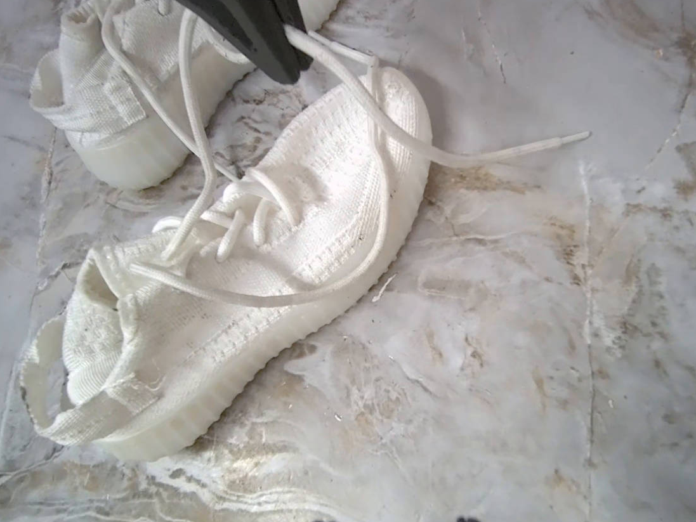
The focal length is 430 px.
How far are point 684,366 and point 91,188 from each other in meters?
0.380

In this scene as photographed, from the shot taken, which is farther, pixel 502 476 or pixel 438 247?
pixel 438 247

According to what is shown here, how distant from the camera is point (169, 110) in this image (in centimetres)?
28.1

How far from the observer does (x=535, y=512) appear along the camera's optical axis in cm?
16.9

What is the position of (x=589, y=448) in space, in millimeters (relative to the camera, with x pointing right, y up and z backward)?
(105, -76, -169)

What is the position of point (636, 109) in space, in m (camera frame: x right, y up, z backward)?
(0.147, 0.071, -0.207)

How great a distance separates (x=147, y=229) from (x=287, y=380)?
0.146 meters

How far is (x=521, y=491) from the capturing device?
0.569 ft

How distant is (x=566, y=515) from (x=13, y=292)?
37.8cm

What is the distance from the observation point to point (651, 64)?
212 mm

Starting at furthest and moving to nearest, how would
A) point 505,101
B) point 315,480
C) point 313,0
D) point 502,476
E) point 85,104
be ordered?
point 313,0
point 85,104
point 505,101
point 315,480
point 502,476

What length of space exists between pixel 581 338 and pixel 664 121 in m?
0.110

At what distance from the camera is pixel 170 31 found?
27.0 cm

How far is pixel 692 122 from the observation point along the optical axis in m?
0.195

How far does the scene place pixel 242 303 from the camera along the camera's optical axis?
0.658ft

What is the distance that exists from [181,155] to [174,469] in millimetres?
181

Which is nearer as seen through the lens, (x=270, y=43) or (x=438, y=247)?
(x=270, y=43)

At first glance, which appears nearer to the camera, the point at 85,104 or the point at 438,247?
the point at 438,247

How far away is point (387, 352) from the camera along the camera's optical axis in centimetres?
21.6

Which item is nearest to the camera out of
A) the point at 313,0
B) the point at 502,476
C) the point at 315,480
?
the point at 502,476

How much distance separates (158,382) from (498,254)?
172 millimetres

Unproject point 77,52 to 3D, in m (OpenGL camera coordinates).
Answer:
(-0.153, 0.110, -0.275)

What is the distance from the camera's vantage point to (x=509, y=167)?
0.732ft
